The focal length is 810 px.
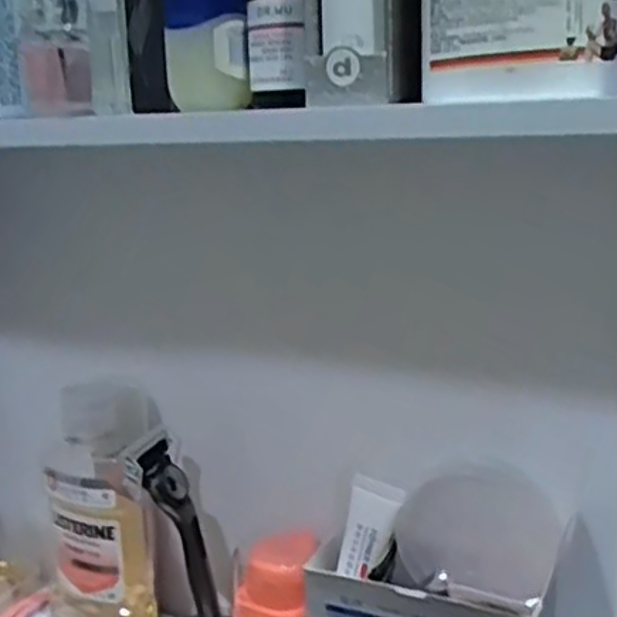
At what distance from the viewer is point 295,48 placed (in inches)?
14.22

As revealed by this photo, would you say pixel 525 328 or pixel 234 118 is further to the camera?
pixel 525 328

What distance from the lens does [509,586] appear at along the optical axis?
0.440 meters

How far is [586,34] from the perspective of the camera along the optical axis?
0.309 metres

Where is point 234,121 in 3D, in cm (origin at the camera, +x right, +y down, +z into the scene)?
(-3.2, -8.2, 34.9)

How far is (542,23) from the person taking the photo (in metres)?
0.307

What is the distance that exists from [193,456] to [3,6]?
12.08 inches

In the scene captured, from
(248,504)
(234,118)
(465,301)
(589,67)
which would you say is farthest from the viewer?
(465,301)

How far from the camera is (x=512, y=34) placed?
1.017 ft

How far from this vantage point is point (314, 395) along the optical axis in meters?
0.586

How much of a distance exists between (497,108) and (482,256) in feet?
1.040

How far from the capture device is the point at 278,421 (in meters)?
0.575

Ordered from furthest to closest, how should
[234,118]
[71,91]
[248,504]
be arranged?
1. [248,504]
2. [71,91]
3. [234,118]

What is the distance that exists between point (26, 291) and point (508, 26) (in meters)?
0.466

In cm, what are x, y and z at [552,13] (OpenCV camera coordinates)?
(9.3, -11.3, 30.6)

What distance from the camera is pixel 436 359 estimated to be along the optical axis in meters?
0.624

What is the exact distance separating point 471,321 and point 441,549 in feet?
0.720

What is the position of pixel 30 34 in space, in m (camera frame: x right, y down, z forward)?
(-0.164, -0.161, 0.457)

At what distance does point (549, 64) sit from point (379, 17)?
2.93 inches

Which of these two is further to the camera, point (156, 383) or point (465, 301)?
point (465, 301)

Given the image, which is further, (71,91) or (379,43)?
(71,91)

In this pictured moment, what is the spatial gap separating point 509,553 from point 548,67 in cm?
26.2

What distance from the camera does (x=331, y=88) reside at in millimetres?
346
